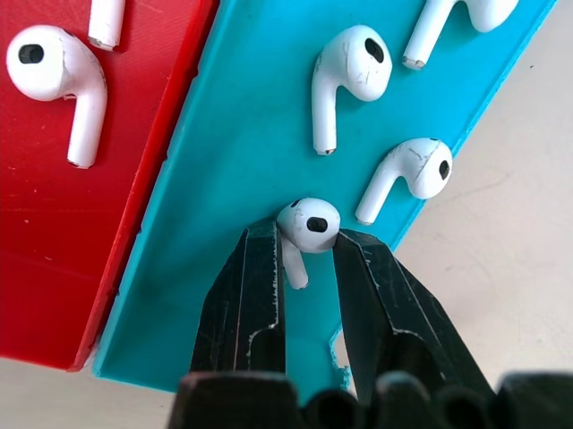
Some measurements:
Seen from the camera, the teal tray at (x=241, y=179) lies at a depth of 0.09 meters.
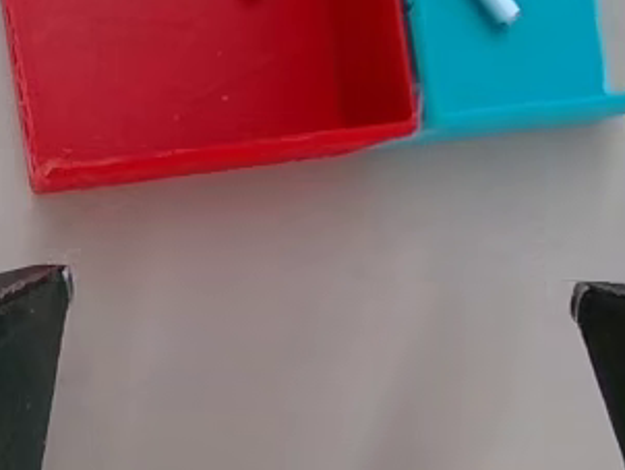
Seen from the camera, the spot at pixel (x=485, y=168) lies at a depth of 0.20 meters.
